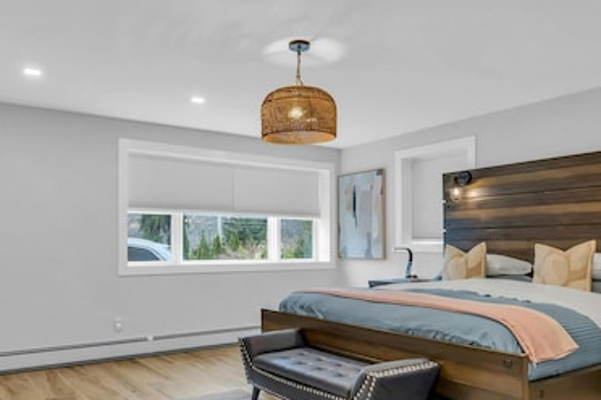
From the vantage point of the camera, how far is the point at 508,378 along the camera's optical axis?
7.81 ft

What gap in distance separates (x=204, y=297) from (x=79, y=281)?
1300mm

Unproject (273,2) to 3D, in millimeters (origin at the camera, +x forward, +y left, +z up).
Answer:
(2942, 139, 1024)

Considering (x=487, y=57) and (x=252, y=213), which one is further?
(x=252, y=213)

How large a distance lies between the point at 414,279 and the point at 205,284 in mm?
2220

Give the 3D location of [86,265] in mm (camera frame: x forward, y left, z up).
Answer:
(5161, 2035, -630)

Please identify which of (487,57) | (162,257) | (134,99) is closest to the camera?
(487,57)

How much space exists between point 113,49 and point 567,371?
3.28m

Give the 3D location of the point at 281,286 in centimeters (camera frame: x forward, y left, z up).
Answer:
(646, 22, -104)

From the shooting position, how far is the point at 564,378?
2606 millimetres

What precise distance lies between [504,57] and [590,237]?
1686 millimetres

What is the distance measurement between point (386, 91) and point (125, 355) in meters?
3.51

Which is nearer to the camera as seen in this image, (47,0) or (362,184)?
(47,0)

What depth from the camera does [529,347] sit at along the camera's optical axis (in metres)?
2.47

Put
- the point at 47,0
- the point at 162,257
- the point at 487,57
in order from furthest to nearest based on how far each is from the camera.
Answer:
the point at 162,257 → the point at 487,57 → the point at 47,0

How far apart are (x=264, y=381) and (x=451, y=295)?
1390 mm

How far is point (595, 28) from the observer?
10.8 ft

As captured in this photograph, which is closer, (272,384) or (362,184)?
(272,384)

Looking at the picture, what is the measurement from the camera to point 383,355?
10.2 feet

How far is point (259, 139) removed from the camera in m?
6.36

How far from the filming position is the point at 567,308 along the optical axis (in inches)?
121

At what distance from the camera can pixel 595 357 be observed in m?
2.86

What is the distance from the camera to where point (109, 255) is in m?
5.30
